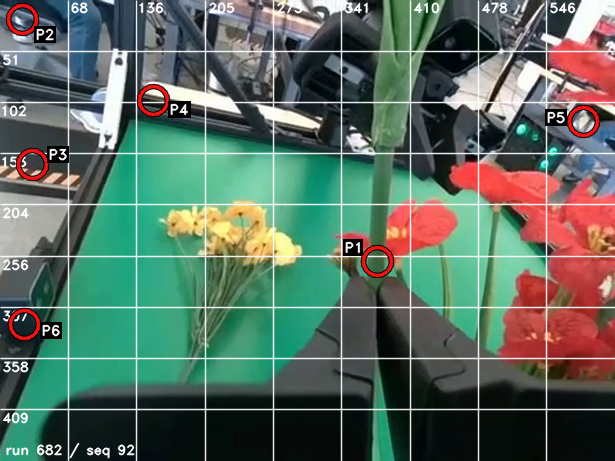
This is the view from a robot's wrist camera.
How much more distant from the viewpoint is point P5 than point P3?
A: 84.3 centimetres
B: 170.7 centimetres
B: 170.7 centimetres
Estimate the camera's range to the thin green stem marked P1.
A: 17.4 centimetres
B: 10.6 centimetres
B: 10.6 centimetres
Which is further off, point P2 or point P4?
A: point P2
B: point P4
A: point P2
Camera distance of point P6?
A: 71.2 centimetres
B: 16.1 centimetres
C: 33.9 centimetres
C: 33.9 centimetres
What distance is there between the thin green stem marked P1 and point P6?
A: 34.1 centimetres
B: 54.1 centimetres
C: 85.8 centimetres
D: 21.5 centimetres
A: 34.1 centimetres
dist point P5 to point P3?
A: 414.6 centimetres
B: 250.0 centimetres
A: 414.6 centimetres
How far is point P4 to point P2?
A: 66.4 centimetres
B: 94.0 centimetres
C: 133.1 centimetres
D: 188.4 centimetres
D: 188.4 centimetres
